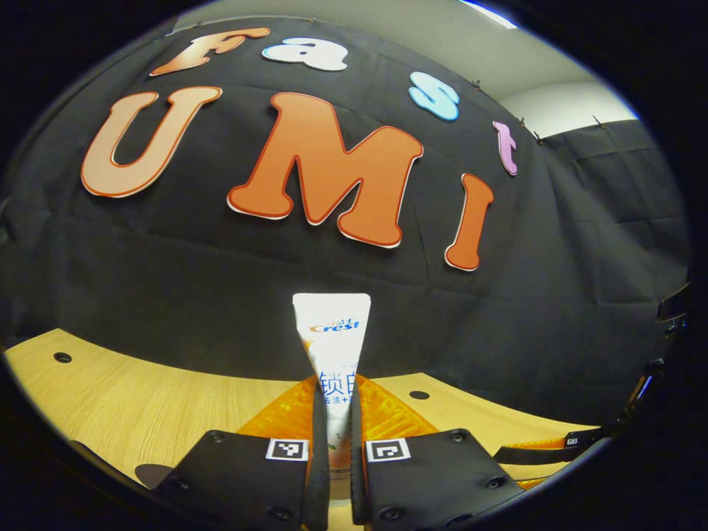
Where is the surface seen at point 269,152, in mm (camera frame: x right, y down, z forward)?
(-157, -248, 383)

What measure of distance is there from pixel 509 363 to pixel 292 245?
1019mm

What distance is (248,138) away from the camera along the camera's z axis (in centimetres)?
36.0

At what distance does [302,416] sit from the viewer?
0.077 m

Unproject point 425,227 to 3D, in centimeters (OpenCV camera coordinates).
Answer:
(18.2, -10.8, 56.8)

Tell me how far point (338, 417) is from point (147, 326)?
1.568 ft

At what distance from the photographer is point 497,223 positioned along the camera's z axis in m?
0.707

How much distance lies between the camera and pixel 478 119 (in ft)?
2.068

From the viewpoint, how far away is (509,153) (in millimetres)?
722

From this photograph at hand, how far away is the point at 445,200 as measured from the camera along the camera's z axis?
586mm

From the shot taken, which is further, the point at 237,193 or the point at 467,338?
the point at 467,338

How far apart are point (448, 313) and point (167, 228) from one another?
0.748 meters

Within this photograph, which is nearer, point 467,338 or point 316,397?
point 316,397

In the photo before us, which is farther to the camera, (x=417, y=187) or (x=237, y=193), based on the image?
(x=417, y=187)

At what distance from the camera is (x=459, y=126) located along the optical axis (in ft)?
1.922

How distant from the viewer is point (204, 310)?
380 millimetres

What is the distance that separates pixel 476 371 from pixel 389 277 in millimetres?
654

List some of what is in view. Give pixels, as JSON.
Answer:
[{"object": "toothpaste", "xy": [333, 335]}]
